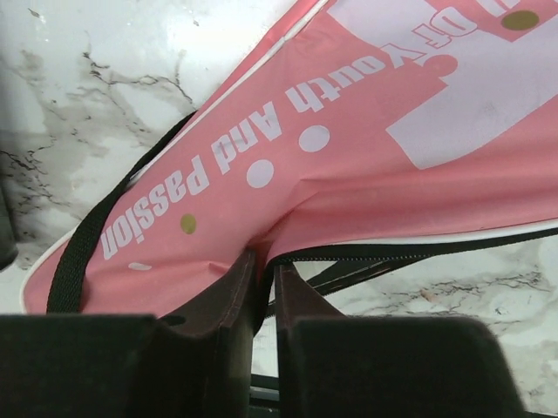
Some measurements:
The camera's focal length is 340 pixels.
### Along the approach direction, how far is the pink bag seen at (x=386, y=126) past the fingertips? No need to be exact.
Around 33 mm to go.

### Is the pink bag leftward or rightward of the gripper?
From what I can see, right.

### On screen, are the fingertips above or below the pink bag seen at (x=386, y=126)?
In the picture, the fingertips are below the pink bag seen at (x=386, y=126).

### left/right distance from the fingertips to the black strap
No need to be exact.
Best guess: 116 mm to the left.

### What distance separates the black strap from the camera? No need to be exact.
193 mm from the camera.

